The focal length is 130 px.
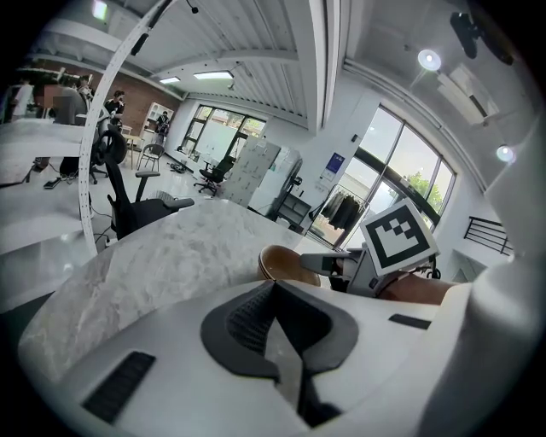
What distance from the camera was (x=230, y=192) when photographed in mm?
3263

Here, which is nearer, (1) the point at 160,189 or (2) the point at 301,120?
(1) the point at 160,189

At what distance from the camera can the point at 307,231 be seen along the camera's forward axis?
10.961 feet

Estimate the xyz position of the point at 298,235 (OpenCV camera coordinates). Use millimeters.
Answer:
(108, 71, 553)

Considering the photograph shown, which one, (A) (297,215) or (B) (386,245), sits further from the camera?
(A) (297,215)

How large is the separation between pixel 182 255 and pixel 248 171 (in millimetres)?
3138

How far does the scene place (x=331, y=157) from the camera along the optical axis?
2885 mm

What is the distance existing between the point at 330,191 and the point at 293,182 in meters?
1.22

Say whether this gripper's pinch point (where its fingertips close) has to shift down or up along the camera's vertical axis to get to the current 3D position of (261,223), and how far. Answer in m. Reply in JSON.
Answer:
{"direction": "up", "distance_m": 0.037}

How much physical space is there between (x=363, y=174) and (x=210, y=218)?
12.629ft

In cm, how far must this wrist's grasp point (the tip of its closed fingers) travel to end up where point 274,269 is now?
15.4

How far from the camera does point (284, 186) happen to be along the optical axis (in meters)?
2.56

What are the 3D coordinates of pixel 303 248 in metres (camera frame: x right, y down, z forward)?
(0.109, 0.109, 0.457)

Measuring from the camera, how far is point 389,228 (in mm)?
105

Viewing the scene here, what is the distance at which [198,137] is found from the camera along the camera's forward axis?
13.490 feet

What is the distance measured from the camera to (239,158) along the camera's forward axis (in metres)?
3.05

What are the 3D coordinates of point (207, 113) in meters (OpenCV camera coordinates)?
(-2.556, -4.136, 3.886)

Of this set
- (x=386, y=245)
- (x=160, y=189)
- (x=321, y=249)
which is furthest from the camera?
(x=160, y=189)

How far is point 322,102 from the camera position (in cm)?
180.7

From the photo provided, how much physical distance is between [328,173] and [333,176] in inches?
6.38

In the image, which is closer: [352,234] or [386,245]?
[386,245]

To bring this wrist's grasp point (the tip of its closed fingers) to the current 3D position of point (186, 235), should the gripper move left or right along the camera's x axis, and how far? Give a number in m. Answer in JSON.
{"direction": "left", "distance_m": 0.180}

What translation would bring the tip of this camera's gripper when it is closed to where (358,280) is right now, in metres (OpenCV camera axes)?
(0.086, 0.015, 0.010)

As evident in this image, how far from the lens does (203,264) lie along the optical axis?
195 millimetres

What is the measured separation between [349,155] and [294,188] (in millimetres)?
1628

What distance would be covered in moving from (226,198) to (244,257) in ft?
10.97

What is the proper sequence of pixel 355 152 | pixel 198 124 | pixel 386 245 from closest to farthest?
pixel 386 245, pixel 355 152, pixel 198 124
